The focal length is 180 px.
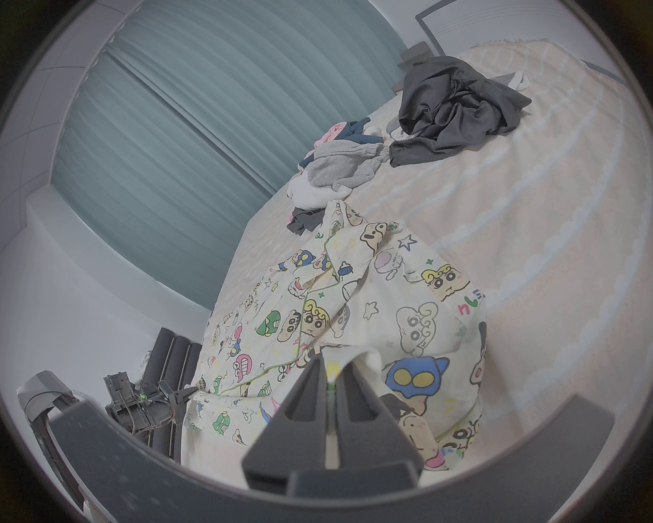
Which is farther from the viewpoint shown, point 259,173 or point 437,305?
point 259,173

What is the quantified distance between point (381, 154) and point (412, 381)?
443 mm

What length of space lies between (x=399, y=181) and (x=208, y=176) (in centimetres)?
146.8

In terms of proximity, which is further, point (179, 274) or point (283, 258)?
point (179, 274)

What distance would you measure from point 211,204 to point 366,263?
1557 mm

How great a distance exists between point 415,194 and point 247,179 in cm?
136.7

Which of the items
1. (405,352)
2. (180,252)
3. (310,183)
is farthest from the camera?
(180,252)

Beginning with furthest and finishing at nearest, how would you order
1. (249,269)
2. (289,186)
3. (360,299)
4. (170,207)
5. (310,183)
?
(170,207) → (249,269) → (289,186) → (310,183) → (360,299)

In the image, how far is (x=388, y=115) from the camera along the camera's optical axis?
0.599 meters

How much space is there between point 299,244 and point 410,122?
36.9cm

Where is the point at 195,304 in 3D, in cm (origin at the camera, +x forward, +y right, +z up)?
(176.1, -155.9, -51.6)

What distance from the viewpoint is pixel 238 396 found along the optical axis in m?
0.223

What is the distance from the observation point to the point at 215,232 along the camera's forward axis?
1439 millimetres

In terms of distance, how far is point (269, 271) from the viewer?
0.374 m

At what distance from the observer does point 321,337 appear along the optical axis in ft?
0.685

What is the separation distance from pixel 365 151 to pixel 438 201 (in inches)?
9.79

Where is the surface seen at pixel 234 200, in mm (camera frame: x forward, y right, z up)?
(1318, -764, 505)

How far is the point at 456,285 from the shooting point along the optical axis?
125 millimetres

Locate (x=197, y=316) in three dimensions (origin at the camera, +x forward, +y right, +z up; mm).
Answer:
(1711, -1495, -634)

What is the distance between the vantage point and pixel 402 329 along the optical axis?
144 millimetres

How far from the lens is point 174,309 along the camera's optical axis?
59.59 inches

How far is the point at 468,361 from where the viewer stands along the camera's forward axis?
83 millimetres

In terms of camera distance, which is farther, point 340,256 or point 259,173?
point 259,173
